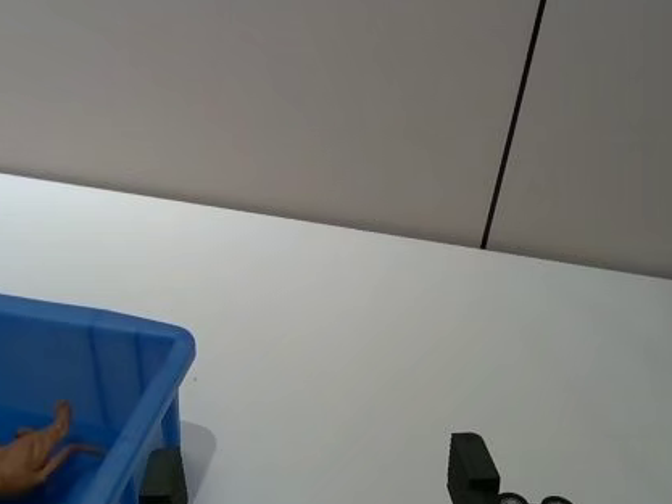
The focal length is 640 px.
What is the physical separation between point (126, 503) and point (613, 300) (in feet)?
1.240

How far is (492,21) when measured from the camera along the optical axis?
1.478 ft

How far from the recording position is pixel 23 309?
0.296 metres

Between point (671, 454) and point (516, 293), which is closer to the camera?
point (671, 454)

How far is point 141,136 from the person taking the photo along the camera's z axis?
537mm

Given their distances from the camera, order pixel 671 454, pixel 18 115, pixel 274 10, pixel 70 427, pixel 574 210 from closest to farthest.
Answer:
pixel 70 427 < pixel 671 454 < pixel 274 10 < pixel 574 210 < pixel 18 115

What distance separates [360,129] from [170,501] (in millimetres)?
390

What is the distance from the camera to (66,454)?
0.935 ft

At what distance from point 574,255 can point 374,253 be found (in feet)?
0.533

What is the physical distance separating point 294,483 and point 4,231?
0.327 m

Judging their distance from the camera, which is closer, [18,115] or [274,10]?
[274,10]

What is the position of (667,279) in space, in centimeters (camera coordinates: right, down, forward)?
(26.3, 2.3, 51.7)

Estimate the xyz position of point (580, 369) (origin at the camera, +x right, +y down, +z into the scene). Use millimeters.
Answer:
(155, 75, 406)

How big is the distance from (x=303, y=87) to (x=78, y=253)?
213 mm

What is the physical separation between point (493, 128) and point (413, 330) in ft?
0.555

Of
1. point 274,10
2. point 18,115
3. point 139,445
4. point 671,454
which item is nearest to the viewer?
point 139,445

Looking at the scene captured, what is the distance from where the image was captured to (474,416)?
1.192 feet

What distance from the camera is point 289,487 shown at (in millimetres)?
307

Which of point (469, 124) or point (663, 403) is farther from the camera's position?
point (469, 124)

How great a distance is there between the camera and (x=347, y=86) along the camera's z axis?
489 mm

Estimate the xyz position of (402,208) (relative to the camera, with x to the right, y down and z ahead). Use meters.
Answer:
(0.053, -0.035, 0.530)

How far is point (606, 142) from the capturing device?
47.5cm

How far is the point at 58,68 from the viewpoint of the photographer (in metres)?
0.518
